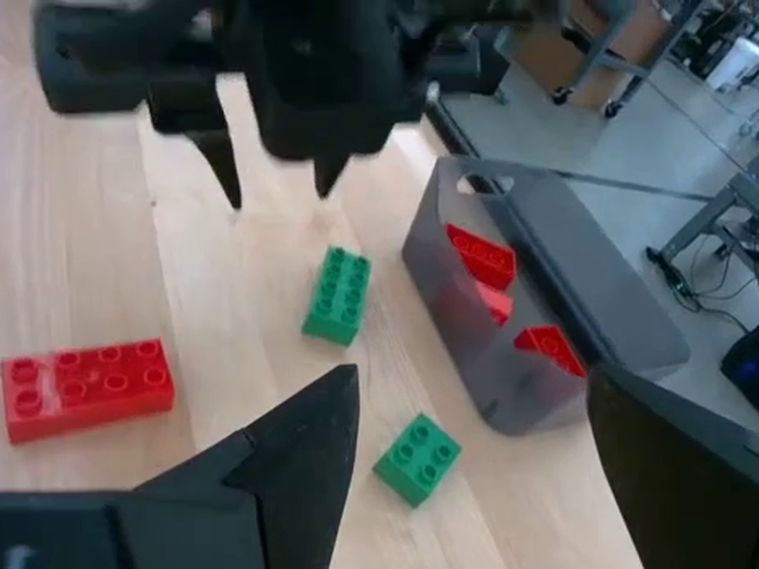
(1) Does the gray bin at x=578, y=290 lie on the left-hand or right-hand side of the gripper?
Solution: Right
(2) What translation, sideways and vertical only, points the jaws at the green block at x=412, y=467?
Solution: 0.016 m to the left / 0.124 m down
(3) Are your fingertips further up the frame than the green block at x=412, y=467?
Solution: Yes
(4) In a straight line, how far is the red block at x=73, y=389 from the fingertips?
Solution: 0.201 m
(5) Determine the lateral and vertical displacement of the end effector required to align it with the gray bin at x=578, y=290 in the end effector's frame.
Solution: 0.115 m to the right / 0.091 m down
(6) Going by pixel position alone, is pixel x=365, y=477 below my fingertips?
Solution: Yes
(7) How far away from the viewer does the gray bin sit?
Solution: 0.426 m
